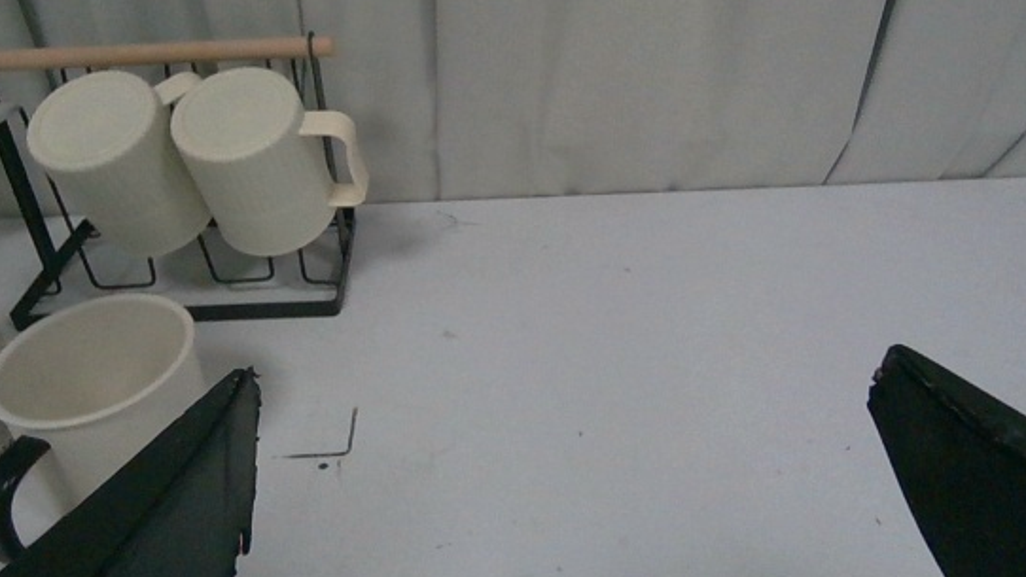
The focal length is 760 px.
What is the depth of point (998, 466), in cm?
7.8
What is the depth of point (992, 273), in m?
0.55
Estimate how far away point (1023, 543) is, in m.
0.08
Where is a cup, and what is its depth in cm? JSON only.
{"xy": [248, 139], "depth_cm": 41.9}
